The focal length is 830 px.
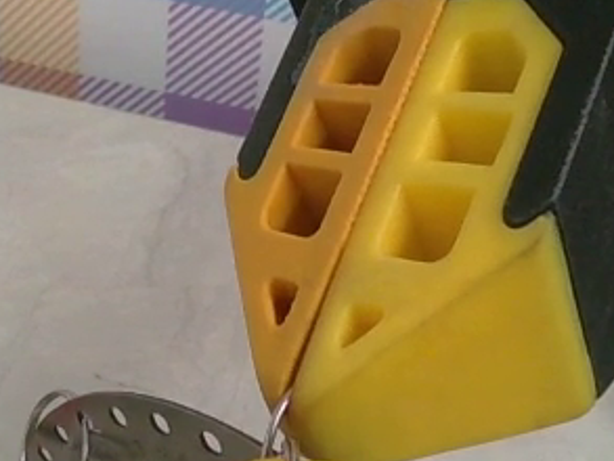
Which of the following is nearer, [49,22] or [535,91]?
[535,91]

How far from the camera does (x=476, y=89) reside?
0.370ft

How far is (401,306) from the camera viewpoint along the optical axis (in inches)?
3.80

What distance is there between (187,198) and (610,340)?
50.0cm

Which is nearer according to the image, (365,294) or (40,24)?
(365,294)

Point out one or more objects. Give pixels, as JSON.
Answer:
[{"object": "flat grey keyring", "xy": [135, 441]}]

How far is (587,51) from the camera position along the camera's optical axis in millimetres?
99

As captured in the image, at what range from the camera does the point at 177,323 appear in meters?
0.478

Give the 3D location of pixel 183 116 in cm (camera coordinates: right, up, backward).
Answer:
(-11.8, 10.9, -77.7)

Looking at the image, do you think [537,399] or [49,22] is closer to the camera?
[537,399]

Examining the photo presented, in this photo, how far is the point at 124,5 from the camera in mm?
734

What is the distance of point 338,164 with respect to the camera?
0.363ft

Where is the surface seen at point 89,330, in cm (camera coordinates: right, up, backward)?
(-12.3, -5.6, -46.4)

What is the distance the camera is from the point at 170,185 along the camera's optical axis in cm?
60.3

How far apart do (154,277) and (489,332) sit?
431mm

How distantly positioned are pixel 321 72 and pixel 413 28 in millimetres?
15

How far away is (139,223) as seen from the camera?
1.834ft

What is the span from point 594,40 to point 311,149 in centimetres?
3.9
